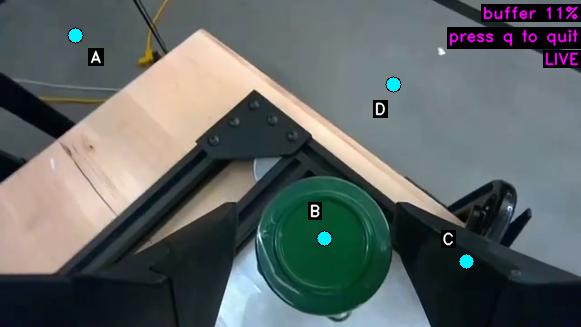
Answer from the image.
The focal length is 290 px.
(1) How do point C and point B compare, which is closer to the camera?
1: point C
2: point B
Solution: 1
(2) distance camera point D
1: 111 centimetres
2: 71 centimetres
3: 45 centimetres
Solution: 1
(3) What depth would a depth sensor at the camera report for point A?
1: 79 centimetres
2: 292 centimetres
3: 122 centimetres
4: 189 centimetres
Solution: 3
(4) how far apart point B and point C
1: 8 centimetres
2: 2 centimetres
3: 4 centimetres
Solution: 3
